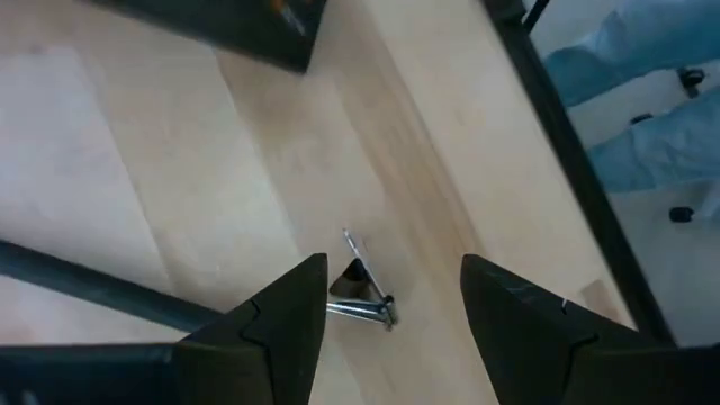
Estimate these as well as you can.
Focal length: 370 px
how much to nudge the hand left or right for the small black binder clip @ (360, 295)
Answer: 0.01 m left
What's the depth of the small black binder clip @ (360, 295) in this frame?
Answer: 0.15 m
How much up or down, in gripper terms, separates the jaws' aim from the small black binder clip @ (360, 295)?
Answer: 0.03 m down
